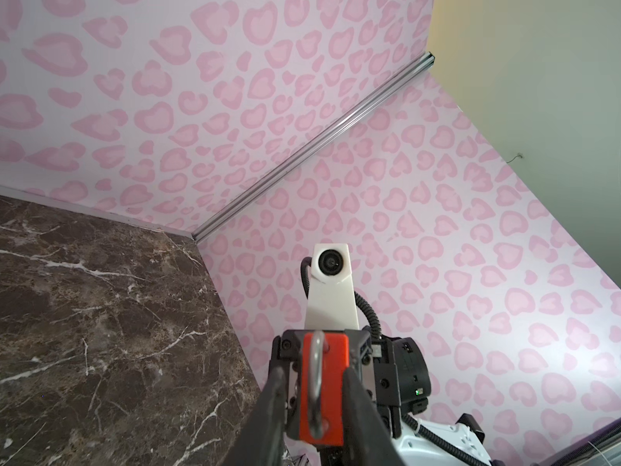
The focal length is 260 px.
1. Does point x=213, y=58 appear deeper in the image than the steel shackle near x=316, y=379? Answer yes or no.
yes
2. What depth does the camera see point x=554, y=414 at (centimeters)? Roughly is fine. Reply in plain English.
Looking through the camera, point x=554, y=414 is about 65 cm away.
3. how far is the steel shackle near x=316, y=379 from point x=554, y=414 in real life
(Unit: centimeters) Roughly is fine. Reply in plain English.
The distance separating point x=554, y=414 and the steel shackle near x=316, y=379 is roughly 89 cm.
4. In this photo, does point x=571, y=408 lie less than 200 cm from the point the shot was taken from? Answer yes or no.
yes
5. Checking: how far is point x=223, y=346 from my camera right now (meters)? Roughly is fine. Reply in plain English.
The range from the camera to point x=223, y=346 is 0.71 m.
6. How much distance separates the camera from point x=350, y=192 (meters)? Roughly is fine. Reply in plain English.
From where the picture was taken, point x=350, y=192 is about 0.85 m away.
